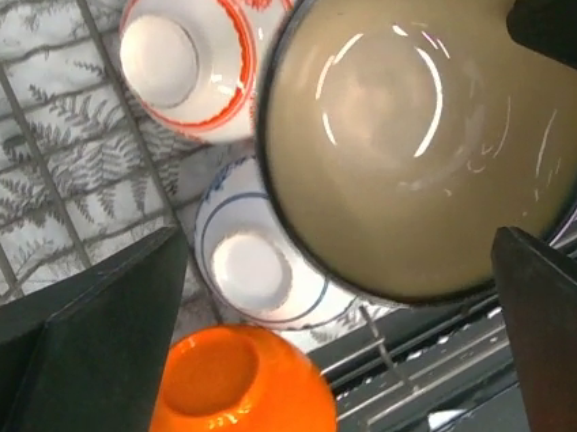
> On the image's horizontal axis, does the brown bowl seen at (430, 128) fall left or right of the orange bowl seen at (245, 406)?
right
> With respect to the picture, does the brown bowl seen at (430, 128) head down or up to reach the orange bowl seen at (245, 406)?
down
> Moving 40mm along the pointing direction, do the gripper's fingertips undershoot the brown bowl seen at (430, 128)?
yes
